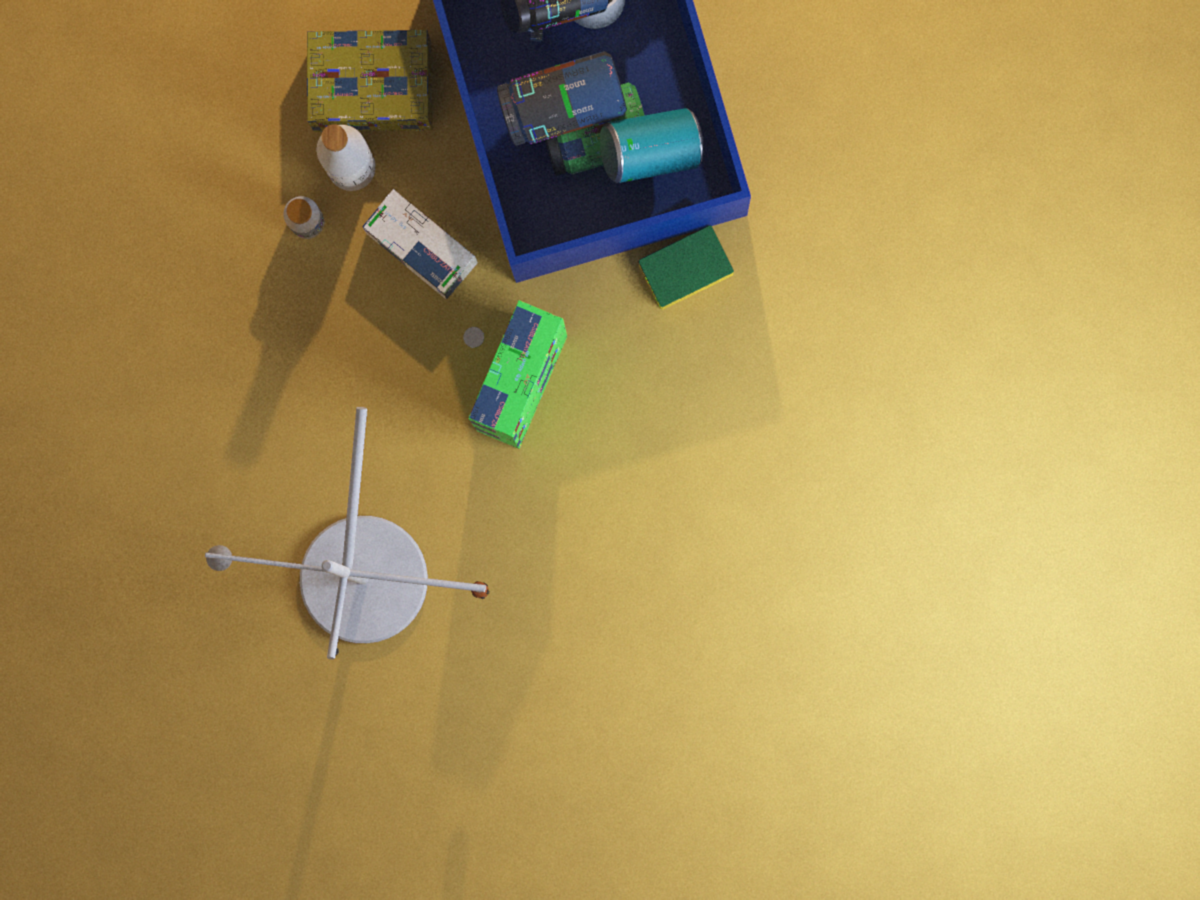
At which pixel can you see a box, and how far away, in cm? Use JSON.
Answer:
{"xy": [518, 374], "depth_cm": 400.2}

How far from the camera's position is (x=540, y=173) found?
13.852 ft

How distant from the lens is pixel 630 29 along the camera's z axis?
13.887 ft

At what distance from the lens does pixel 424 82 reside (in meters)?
4.155

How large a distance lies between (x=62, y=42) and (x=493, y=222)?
58.8 cm

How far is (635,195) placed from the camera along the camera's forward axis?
4218 millimetres

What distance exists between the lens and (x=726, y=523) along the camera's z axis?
4190 millimetres

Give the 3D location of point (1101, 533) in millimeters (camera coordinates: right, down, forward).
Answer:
(620, 103, 4182)

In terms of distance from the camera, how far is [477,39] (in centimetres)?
423.5

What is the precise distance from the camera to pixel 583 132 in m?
4.135

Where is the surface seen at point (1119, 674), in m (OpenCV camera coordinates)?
(0.640, 0.277, 4.169)

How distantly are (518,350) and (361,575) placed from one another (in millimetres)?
328

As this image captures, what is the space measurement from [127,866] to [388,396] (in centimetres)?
66.3

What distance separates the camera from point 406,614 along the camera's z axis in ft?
13.697

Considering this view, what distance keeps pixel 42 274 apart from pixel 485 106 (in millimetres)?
592
